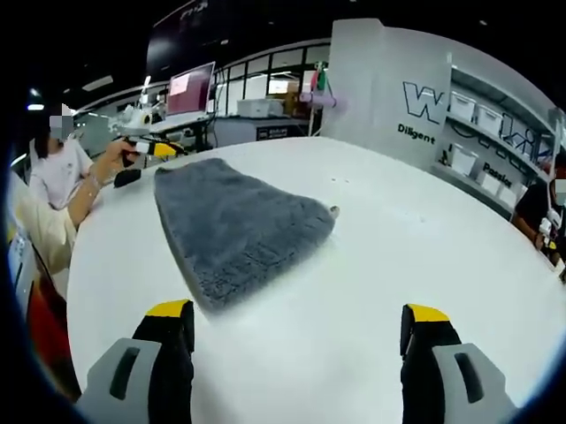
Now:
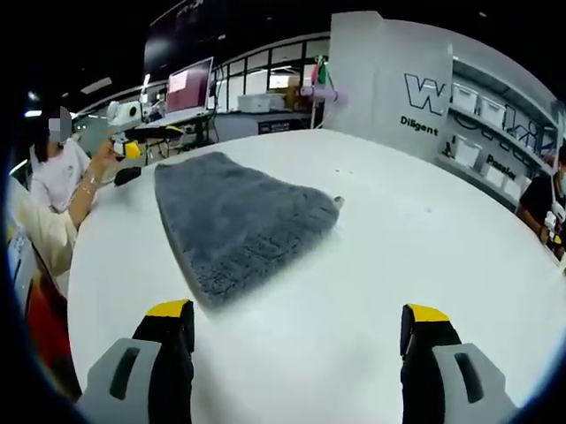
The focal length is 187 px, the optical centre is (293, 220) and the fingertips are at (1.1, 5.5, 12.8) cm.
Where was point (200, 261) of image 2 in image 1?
[201, 266]
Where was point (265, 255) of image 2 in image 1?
[264, 262]
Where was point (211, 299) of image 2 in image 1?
[213, 303]
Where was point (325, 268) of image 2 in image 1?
[321, 275]
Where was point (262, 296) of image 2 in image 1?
[260, 300]
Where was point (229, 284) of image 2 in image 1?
[230, 289]
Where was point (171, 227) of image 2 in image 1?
[172, 232]
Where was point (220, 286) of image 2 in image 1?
[221, 291]
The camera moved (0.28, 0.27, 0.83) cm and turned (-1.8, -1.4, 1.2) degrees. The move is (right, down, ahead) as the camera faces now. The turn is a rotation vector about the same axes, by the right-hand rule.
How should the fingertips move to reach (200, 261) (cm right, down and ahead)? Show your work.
In image 1: (201, 266)
Lens distortion: too large to triangulate
Depth by eye ≈ 14.9 cm
Right of the camera ≈ -8.3 cm
Down from the camera ≈ 3.6 cm
From the fingertips = (right, down, depth) − fingertips = (-8.3, 3.6, 14.9) − (1.1, 5.5, 12.8) = (-9.4, -1.9, 2.1) cm
Between the fingers? no
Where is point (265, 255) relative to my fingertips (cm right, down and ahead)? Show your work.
In image 1: (264, 262)
Lens distortion: small
Without the rotation = (264, 262) rotated by (1.8, 1.4, -1.2) degrees = (270, 256)
Disparity in x = 270 − 265 = 5 px, too small to triangulate
Depth by eye ≈ 16.8 cm
Right of the camera ≈ -2.5 cm
Down from the camera ≈ 3.3 cm
From the fingertips = (right, down, depth) − fingertips = (-2.5, 3.3, 16.8) − (1.1, 5.5, 12.8) = (-3.6, -2.2, 4.0) cm
Between the fingers? no
